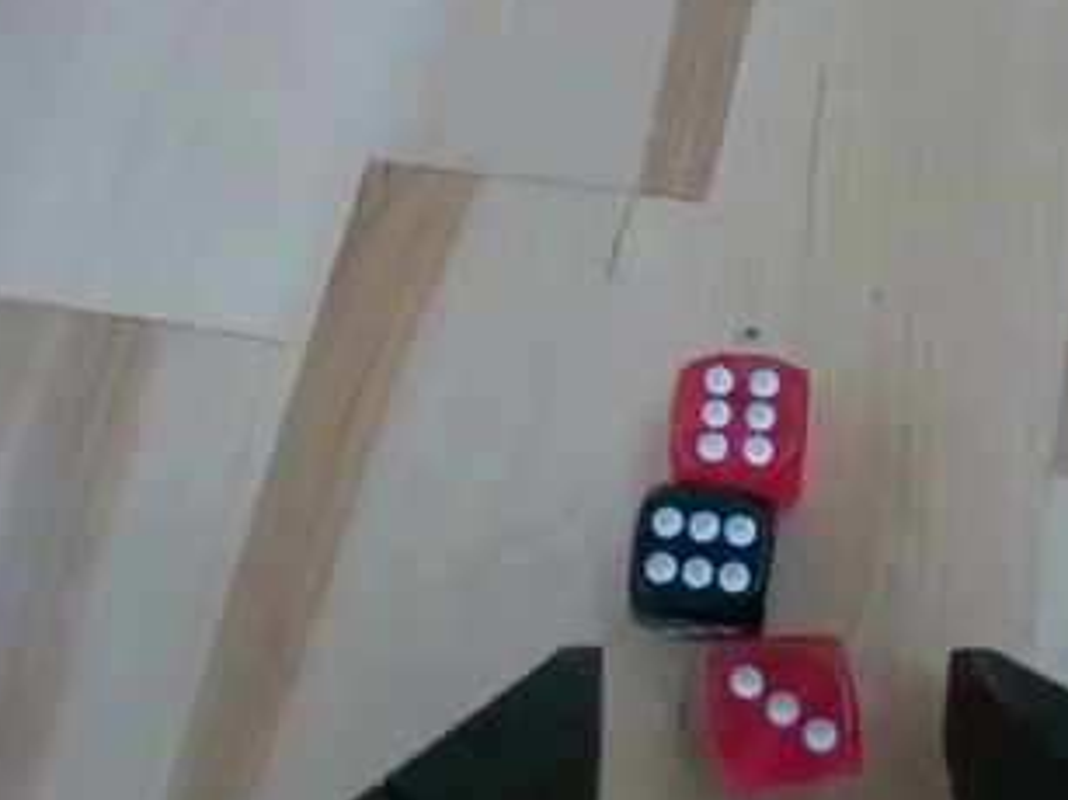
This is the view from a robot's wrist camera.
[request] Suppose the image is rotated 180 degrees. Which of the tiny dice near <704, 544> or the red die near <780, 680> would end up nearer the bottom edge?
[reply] the tiny dice
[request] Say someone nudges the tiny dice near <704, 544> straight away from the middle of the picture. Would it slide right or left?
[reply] right
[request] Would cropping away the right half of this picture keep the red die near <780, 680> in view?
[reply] no
